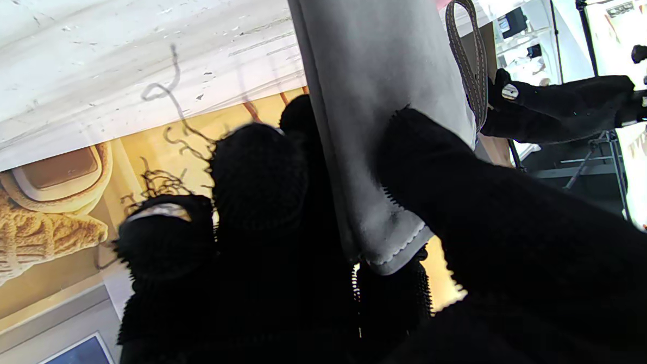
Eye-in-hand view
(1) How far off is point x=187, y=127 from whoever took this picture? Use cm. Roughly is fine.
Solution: 53 centimetres
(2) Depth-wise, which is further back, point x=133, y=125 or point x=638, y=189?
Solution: point x=638, y=189
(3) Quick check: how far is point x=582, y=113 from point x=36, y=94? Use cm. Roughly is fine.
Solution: 51 centimetres
